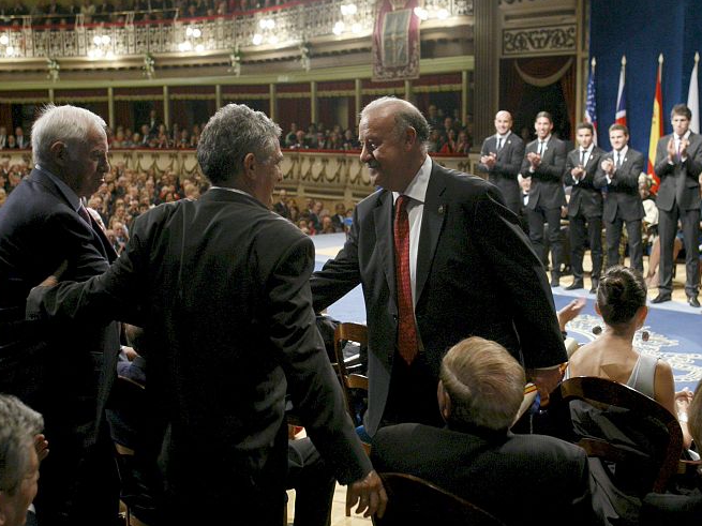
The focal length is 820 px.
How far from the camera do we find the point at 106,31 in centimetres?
2242

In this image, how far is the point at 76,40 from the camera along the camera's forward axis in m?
22.8

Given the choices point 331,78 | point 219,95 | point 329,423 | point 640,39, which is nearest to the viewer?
point 329,423

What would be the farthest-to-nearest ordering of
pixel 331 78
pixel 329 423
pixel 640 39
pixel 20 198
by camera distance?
pixel 331 78 → pixel 640 39 → pixel 20 198 → pixel 329 423

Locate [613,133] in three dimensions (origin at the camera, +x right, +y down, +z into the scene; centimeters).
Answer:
(247, -122, 775)

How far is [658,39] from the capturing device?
34.0 ft

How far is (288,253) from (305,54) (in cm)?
1640

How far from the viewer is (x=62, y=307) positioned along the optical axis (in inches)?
80.8

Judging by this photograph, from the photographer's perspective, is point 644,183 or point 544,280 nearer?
point 544,280

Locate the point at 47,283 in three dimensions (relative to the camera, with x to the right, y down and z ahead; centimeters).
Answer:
(-79, 5, 214)

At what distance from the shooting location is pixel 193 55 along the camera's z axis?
21.1 meters

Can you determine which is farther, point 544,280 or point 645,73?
point 645,73

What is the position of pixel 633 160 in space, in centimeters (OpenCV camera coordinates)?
(264, -96, 770)

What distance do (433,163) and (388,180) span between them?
0.20 metres

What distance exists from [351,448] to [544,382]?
3.14 ft

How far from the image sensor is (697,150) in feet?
23.8

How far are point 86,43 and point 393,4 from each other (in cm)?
1145

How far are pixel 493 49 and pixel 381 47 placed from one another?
2.84m

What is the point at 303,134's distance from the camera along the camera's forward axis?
64.5 feet

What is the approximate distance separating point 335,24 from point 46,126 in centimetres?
1509

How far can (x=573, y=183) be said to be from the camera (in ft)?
27.2

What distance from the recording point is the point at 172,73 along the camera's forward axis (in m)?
21.9

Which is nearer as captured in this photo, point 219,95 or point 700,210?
point 700,210
